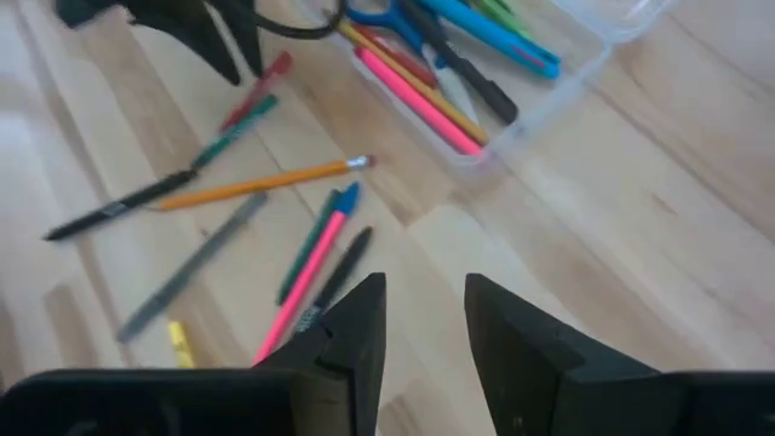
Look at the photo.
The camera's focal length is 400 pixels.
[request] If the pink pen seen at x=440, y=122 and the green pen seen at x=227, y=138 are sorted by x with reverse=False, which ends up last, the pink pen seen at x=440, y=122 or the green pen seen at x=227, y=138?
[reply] the pink pen
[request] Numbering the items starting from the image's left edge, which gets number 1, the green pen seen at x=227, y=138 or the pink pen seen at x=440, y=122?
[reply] the green pen
